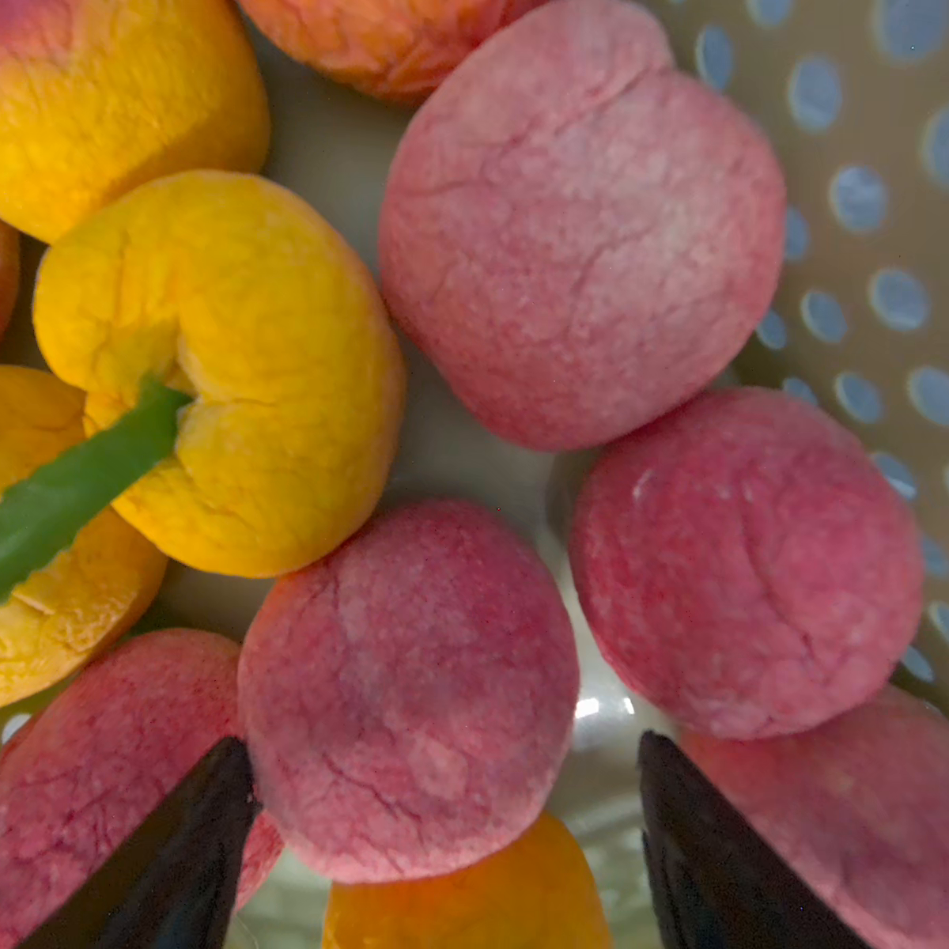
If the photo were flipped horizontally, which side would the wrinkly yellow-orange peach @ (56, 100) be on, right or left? right
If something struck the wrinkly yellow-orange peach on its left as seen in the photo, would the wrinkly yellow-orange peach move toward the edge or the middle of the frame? the middle
